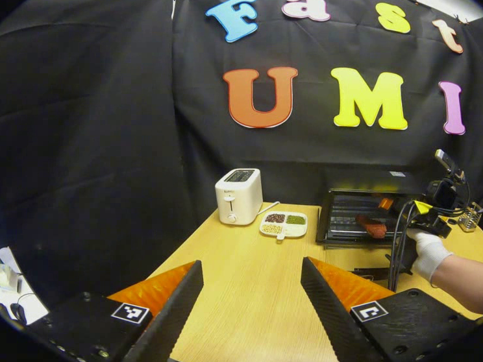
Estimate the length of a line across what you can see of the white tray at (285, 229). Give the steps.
Actual size ≈ 15.2 cm
Opposite edges: (259, 226), (307, 226)
Apparent size = 307 - 259 = 48 px
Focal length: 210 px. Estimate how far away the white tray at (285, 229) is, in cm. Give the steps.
Depth = focal length · actual size / apparent size = 210 · 15.2 / 48 = 66.5 cm
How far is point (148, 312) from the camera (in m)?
0.07
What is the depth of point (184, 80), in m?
0.75
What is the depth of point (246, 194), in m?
0.64
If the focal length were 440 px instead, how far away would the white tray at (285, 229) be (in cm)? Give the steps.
Depth = focal length · actual size / apparent size = 440 · 15.2 / 48 = 139.3 cm
